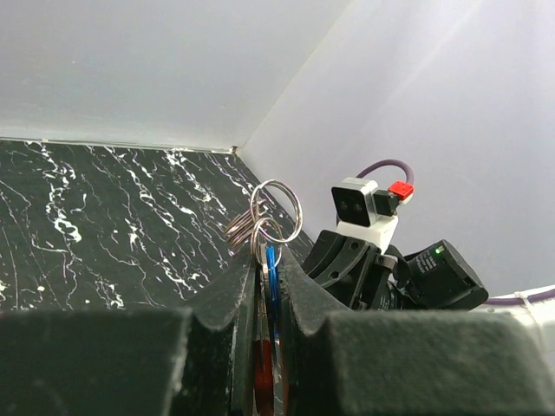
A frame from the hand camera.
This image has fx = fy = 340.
closest to cam between the surface at (496, 180) and the surface at (76, 128)? Format: JSON
=> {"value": "surface at (76, 128)"}
Estimate the depth separation of the surface at (395, 65) relative to the surface at (513, 172). I need it in mm. Format: JSON
=> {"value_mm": 101}
Let me know the depth of the surface at (29, 82). I need it in mm. Format: JSON
=> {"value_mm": 484}
